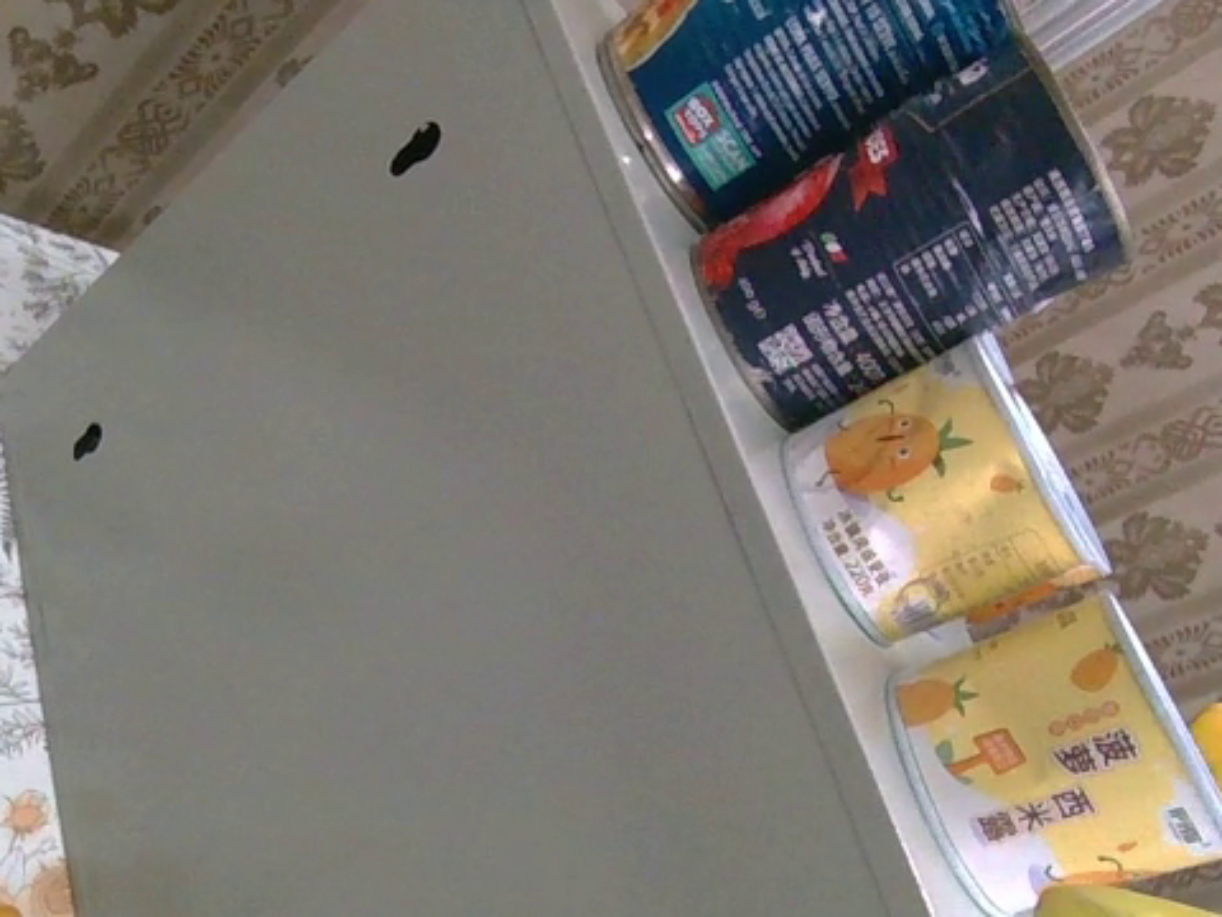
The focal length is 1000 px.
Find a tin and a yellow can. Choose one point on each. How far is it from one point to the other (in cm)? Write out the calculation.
Tin: pixel (973, 210), depth: about 26.8 cm
Yellow can: pixel (1057, 770), depth: about 25.3 cm
Gap across the image: about 15.0 cm
Depth gap = 26.8 - 25.3 = 1.5 cm
Straight-line distance = sqrt(gap across the image^2 + depth gap^2) = sqrt(15.0^2 + 1.5^2) = 15.1 cm
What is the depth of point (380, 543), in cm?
34.4
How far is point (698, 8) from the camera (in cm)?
31.1
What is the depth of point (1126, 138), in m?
0.744
